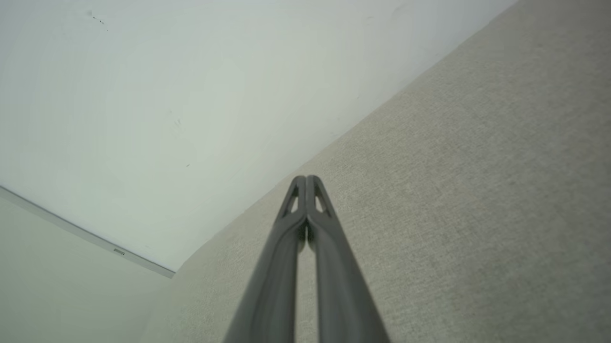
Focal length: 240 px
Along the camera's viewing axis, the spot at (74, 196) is 0.775 metres out.
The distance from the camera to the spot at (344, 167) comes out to 0.342 metres.
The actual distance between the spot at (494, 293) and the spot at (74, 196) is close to 1.109 metres.
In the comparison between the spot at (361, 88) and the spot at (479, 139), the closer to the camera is the spot at (479, 139).
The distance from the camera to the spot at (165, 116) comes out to 0.598 metres.
